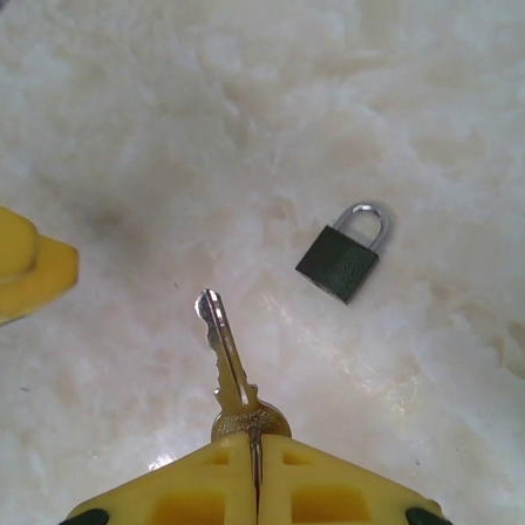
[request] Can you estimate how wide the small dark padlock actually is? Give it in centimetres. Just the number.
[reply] 3.1
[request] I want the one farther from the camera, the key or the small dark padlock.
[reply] small dark padlock
